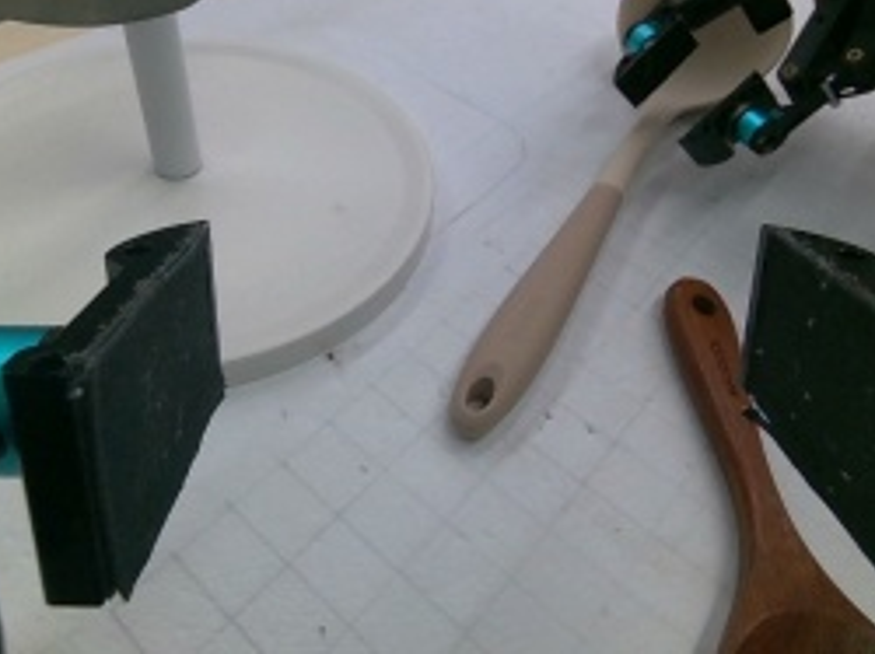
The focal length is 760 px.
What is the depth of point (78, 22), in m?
0.221
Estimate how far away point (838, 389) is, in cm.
8.2
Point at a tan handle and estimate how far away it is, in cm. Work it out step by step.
Position in the image: (516, 340)
Edges: (512, 293), (562, 326)
Apparent size = √((562 − 512)² + (326 − 293)²) = 60 px
Real size ≈ 2.0 cm
Depth = focal length × real size / apparent size = 760 × 2.0 / 60 = 25.3 cm
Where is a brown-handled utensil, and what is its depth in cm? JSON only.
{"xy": [796, 617], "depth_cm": 19.5}
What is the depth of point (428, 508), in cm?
22.3
